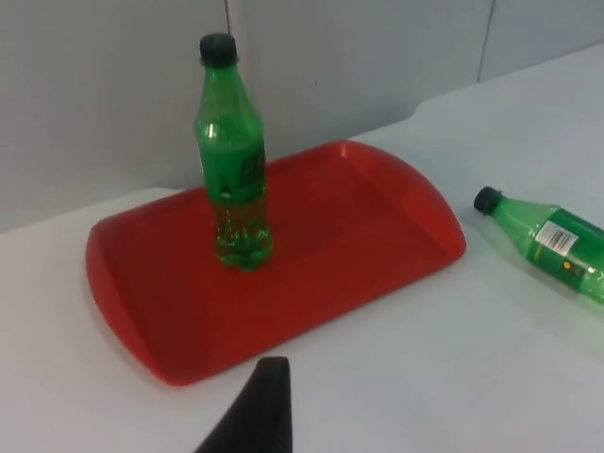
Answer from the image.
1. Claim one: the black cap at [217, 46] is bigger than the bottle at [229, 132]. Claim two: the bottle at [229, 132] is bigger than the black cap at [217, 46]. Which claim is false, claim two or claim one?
Claim one.
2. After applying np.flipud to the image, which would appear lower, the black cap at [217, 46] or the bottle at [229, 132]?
The black cap.
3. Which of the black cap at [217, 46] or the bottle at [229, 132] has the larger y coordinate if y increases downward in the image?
The bottle.
